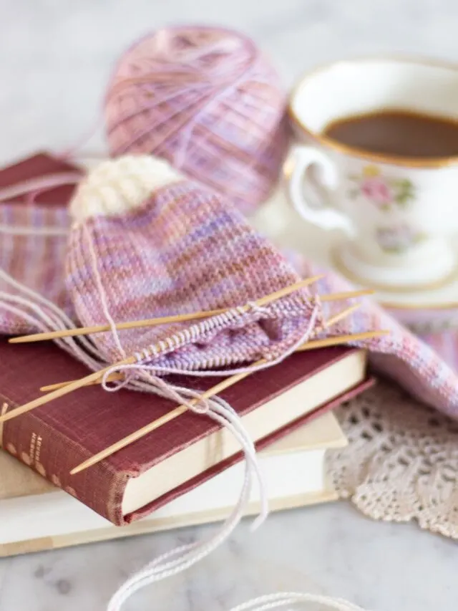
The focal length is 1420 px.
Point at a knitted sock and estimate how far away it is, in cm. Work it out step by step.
Position in the image: (174, 267)
Endpoints: (71, 203), (293, 342)
Span in pixels = √((293 − 71)² + (342 − 203)²) = 262 px
Actual span ≈ 10.5 cm
Distance from the camera = focal length × actual span ÷ span in pixels = 1420 × 10.5 ÷ 262 = 56.9 cm
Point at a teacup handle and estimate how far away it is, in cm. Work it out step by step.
Position in the image: (326, 181)
Endpoints: (295, 147), (333, 228)
Span in pixels = √((333 − 295)² + (228 − 147)²) = 89 px
Actual span ≈ 4.1 cm
Distance from the camera = focal length × actual span ÷ span in pixels = 1420 × 4.1 ÷ 89 = 65.4 cm
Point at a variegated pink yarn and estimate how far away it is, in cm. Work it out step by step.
Position in the image: (201, 109)
Endpoints: (122, 56), (280, 163)
Span in pixels = √((280 − 122)² + (163 − 56)²) = 191 px
Actual span ≈ 8.9 cm
Distance from the camera = focal length × actual span ÷ span in pixels = 1420 × 8.9 ÷ 191 = 66.2 cm
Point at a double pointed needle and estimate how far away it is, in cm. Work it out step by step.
Position in the image: (163, 319)
Endpoints: (11, 342), (369, 290)
Span in pixels = √((369 − 11)² + (342 − 290)²) = 362 px
Actual span ≈ 13.9 cm
Distance from the camera = focal length × actual span ÷ span in pixels = 1420 × 13.9 ÷ 362 = 54.5 cm
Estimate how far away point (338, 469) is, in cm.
56.8
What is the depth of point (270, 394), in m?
0.541
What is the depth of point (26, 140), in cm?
80.8
